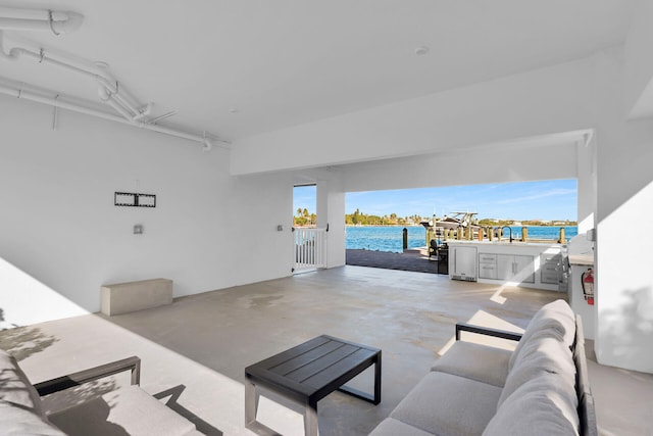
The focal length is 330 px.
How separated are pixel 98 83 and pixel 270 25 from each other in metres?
2.28

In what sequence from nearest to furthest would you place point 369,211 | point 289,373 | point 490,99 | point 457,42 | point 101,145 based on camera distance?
point 289,373 → point 457,42 → point 490,99 → point 101,145 → point 369,211

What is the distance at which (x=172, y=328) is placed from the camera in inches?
161

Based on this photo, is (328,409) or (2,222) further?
(2,222)

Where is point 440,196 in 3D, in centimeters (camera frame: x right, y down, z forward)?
(660, -124, 1936)

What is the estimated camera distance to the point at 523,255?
6.63 meters

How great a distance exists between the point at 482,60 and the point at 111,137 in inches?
200

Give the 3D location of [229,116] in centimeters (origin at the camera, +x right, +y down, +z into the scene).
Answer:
(-151, -156, 517)

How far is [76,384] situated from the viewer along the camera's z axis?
1.68m

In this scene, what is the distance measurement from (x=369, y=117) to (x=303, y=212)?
59.2 feet

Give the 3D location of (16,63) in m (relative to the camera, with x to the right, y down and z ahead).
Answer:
(-3.17, -1.58, 3.41)

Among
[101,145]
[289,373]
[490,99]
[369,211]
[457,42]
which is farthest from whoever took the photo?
[369,211]

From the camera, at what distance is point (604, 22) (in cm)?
273

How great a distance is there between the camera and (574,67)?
3342 mm

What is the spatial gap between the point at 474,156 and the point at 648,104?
5.13 meters

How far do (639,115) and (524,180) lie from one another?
4.36m

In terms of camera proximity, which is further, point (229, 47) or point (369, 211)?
point (369, 211)

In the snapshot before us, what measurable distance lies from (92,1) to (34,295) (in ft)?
12.1

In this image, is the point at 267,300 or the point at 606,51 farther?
the point at 267,300

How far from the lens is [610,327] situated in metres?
3.05

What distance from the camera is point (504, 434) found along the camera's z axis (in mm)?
887

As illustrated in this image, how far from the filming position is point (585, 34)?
2.89 metres

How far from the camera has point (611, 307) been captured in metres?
3.06
